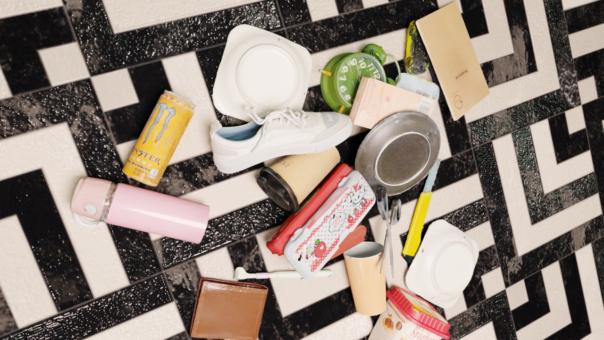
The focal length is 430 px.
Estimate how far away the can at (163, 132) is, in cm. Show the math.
Edges: (181, 97), (138, 181)
Real size parallel to the image plane: about 15.0 cm
Size in the image = sqrt((181 - 138)^2 + (181 - 97)^2) = 94 px
Depth = focal length * real size / size in the image = 430 * 15.0 / 94 = 68.6 cm
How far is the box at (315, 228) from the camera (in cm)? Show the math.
Edges: (366, 181), (289, 262)
Real size parallel to the image plane: about 19.4 cm
Size in the image = sqrt((366 - 289)^2 + (262 - 181)^2) = 112 px
Depth = focal length * real size / size in the image = 430 * 19.4 / 112 = 74.5 cm
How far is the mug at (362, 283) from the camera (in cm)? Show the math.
Edges: (363, 241), (369, 316)
Real size parallel to the image plane: about 14.2 cm
Size in the image = sqrt((369 - 363)^2 + (316 - 241)^2) = 75 px
Depth = focal length * real size / size in the image = 430 * 14.2 / 75 = 81.4 cm
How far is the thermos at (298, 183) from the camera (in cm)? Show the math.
Edges: (334, 147), (280, 207)
Real size parallel to the image plane: about 14.0 cm
Size in the image = sqrt((334 - 280)^2 + (207 - 147)^2) = 81 px
Depth = focal length * real size / size in the image = 430 * 14.0 / 81 = 74.3 cm
